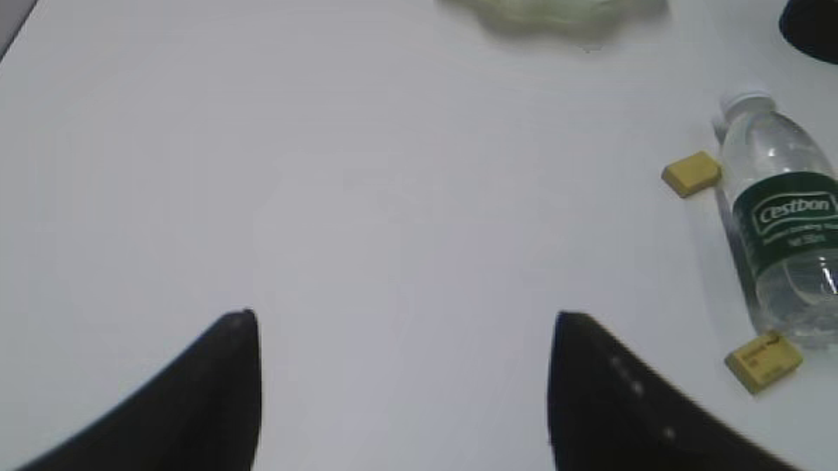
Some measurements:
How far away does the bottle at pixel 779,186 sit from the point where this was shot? 0.387 m.
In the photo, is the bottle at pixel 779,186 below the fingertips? No.
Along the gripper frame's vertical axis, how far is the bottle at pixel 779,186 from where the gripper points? Down 0.071 m.
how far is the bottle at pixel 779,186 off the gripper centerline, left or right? Right 0.213 m.
